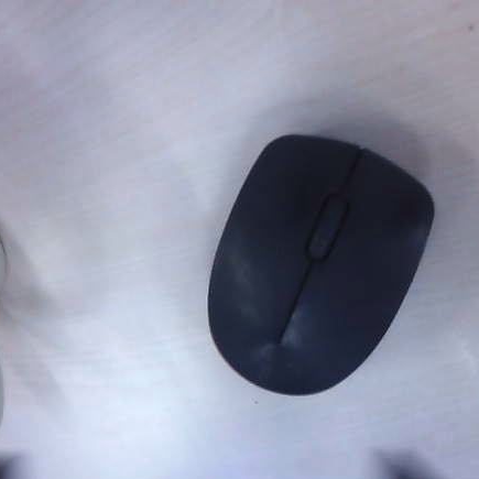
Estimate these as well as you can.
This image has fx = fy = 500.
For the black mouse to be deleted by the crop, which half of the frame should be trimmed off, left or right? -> Right.
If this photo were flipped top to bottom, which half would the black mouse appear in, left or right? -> Right.
